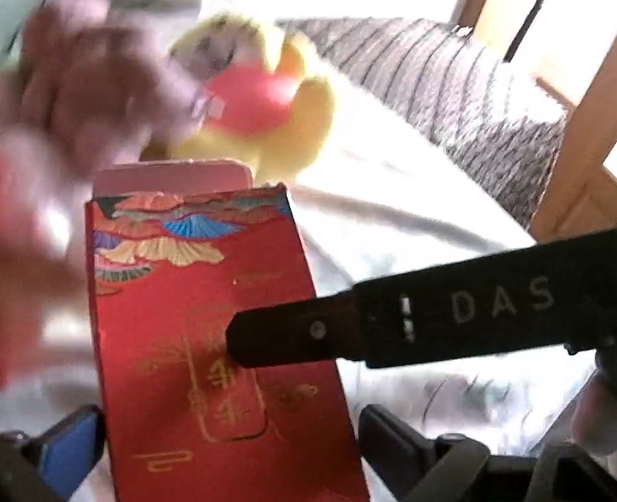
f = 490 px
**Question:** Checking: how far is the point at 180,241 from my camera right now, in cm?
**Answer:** I'd say 15.2 cm.

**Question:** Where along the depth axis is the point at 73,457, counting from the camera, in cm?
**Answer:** 10.4 cm from the camera.

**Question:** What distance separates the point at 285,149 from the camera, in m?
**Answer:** Close to 0.334 m.

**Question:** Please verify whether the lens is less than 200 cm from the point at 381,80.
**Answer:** yep

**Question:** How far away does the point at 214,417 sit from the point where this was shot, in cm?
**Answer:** I'd say 12.7 cm.

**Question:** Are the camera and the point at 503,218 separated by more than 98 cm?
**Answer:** nope

